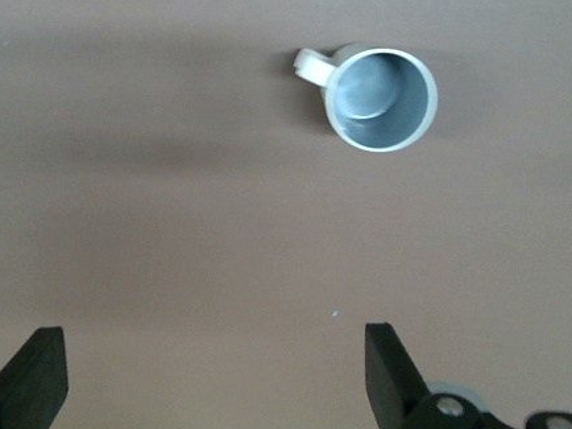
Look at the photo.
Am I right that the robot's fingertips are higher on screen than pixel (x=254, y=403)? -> yes
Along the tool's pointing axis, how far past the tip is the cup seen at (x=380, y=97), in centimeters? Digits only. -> 33.0
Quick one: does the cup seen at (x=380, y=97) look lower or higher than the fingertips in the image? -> higher
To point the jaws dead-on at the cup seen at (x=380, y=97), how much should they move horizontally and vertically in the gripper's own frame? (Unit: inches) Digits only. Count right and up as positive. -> [5.4, 2.7]
